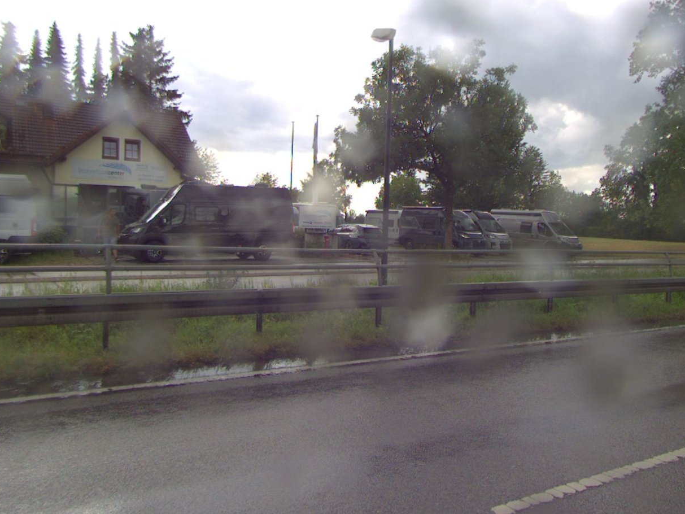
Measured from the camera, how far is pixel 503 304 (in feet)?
34.8

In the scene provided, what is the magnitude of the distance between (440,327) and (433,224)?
2238 cm

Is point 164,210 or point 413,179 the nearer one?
point 164,210

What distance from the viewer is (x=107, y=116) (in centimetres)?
2903

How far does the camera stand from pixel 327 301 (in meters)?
7.85

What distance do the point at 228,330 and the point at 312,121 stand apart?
67.5 ft

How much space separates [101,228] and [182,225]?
2597 millimetres

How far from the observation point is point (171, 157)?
31.6 meters

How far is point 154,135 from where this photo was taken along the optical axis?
30.4 metres

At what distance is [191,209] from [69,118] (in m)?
17.0

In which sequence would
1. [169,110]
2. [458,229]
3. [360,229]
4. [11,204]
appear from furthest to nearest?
[169,110]
[458,229]
[360,229]
[11,204]

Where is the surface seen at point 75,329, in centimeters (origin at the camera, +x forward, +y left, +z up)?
(732, 352, -91)

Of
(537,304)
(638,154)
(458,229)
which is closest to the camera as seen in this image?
(537,304)

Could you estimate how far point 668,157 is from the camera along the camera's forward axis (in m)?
46.0

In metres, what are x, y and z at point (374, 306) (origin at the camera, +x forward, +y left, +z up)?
(8.74, -0.50, -0.75)

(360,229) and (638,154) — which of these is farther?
(638,154)

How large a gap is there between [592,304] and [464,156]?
712 inches

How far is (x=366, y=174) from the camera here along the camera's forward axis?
28046 mm

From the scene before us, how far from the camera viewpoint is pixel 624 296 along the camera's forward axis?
41.0 feet

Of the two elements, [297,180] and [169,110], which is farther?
[297,180]

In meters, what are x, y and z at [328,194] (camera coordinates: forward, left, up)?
(65.76, 1.70, 7.22)

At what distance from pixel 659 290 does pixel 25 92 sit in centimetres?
3336

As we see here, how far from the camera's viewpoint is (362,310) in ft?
30.4
